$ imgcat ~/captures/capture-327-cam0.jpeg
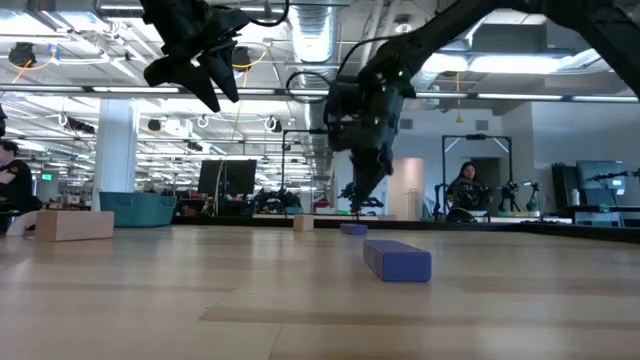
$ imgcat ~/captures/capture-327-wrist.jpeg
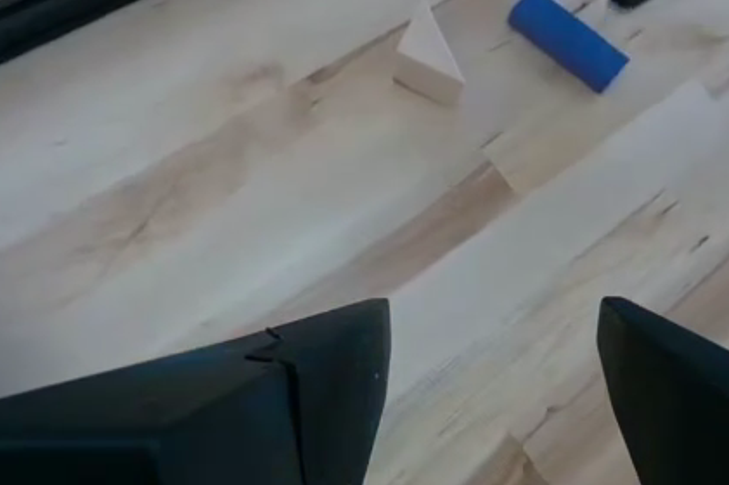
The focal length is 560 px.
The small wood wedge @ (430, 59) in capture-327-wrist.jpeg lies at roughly 12 in from the camera.
